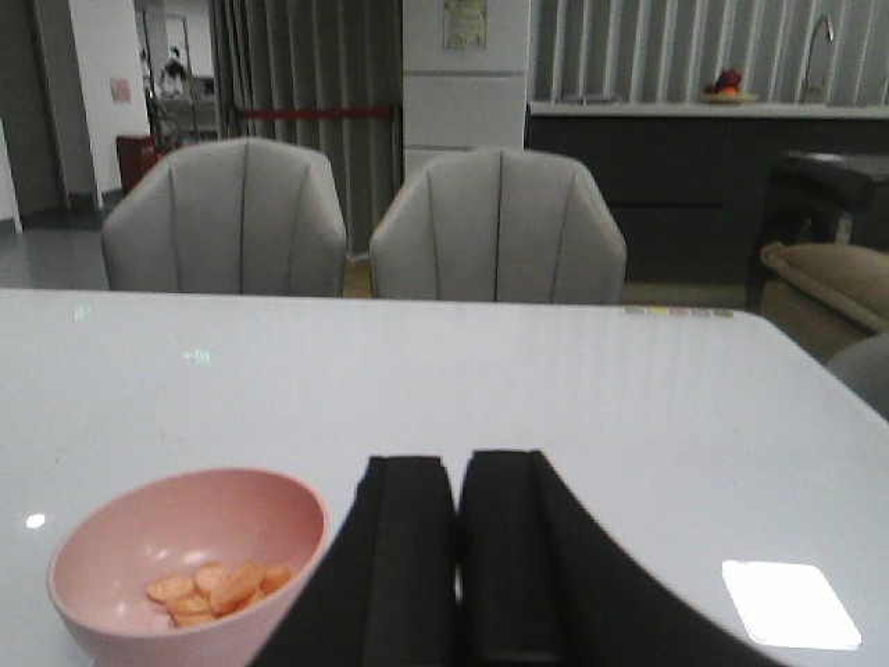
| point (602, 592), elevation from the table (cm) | 22.8 |
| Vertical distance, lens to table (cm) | 28.2 |
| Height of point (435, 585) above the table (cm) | 22.3 |
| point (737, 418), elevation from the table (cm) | 0.0 |
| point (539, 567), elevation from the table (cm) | 22.2 |
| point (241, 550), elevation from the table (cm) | 2.0 |
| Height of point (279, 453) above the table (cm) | 0.0 |
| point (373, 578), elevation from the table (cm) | 22.5 |
